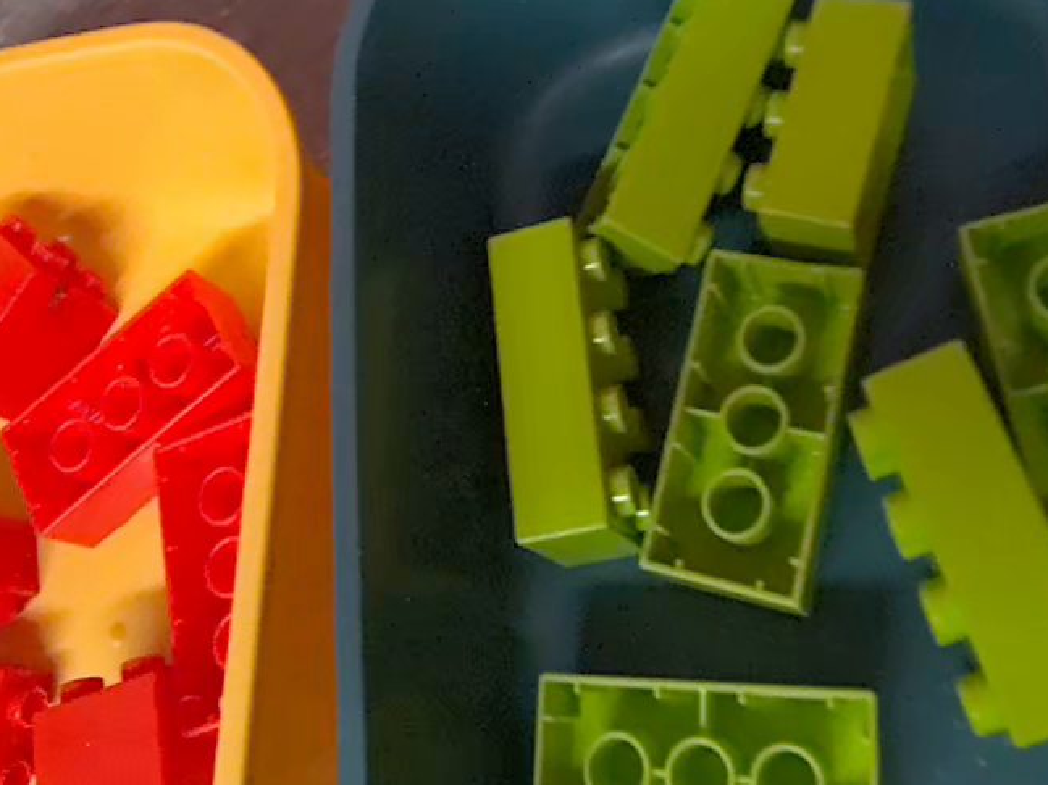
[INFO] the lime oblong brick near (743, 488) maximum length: 65 mm.
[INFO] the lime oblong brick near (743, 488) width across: 33 mm.
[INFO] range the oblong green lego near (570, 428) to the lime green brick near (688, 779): 66 mm.
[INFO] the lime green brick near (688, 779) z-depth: 204 mm.
